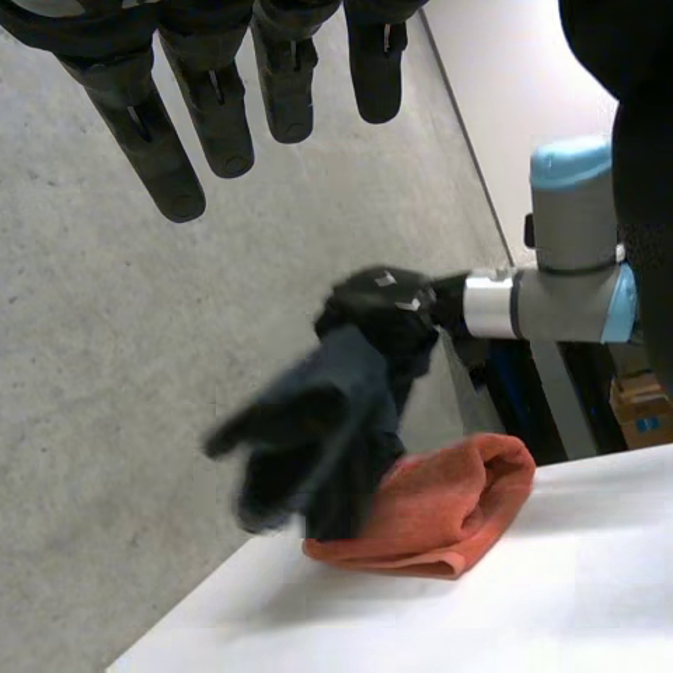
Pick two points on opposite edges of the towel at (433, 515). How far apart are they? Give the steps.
True span: about 22.1 cm
Edges: (370, 569), (520, 443)
Apparent span = sqrt((520 - 370)^2 + (569 - 443)^2) = 196 px
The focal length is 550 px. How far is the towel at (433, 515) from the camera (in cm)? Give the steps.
Depth = focal length * true span / apparent span = 550 * 22.1 / 196 = 62.0 cm
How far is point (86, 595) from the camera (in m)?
0.643
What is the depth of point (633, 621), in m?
0.397
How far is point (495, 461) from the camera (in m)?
0.652
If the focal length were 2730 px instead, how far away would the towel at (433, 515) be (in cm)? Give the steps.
Depth = focal length * true span / apparent span = 2730 * 22.1 / 196 = 307.8 cm
